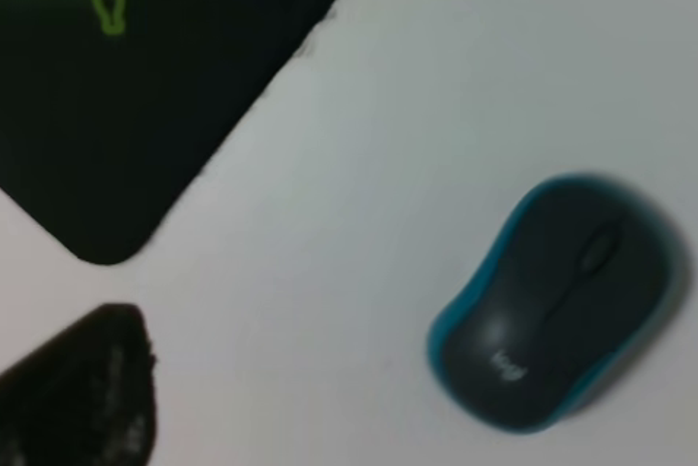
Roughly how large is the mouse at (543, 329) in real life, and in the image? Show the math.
True span ≈ 9.6 cm
Opposite edges: (480, 418), (639, 195)
Apparent span = sqrt((639 - 480)^2 + (418 - 195)^2) = 274 px
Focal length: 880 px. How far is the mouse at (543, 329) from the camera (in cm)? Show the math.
Depth = focal length * true span / apparent span = 880 * 9.6 / 274 = 30.8 cm
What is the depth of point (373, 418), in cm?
34.4
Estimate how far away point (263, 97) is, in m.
0.339
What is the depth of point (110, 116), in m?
0.348
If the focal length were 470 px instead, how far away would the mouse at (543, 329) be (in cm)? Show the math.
Depth = focal length * true span / apparent span = 470 * 9.6 / 274 = 16.5 cm
